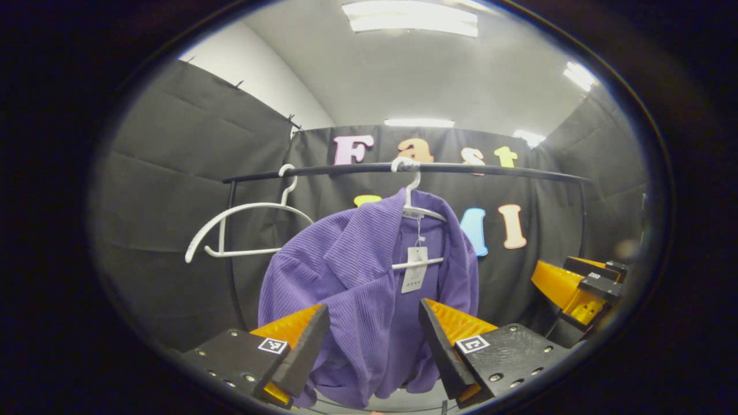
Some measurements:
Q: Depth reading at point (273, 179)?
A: 1130 mm
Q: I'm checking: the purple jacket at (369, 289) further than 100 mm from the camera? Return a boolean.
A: true
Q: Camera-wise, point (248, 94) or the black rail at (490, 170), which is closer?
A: the black rail at (490, 170)
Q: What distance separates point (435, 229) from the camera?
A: 338 mm
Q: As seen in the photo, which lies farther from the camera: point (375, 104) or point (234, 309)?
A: point (375, 104)
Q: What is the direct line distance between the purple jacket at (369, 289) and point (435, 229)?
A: 190 mm
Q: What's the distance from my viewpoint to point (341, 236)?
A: 226 mm
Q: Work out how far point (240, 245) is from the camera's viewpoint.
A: 846 mm
